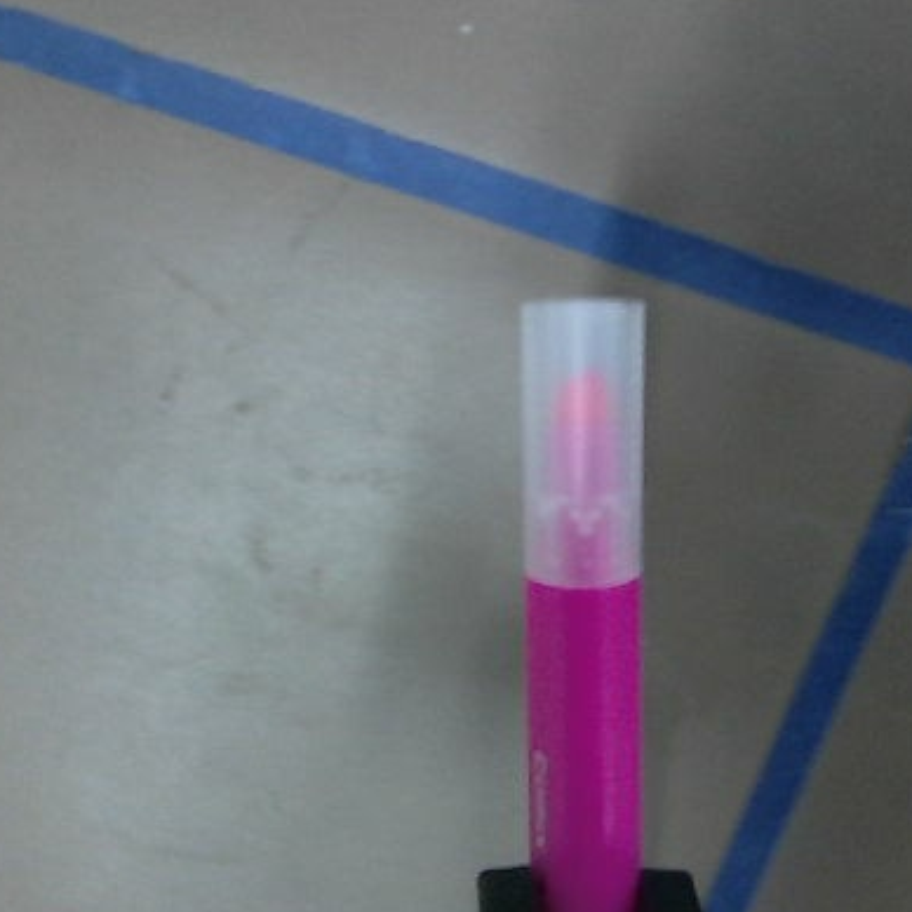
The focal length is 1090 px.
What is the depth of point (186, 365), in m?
0.216
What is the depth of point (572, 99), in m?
0.206
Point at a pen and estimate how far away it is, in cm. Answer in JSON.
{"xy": [579, 344], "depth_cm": 15.2}
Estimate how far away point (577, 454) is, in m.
0.149
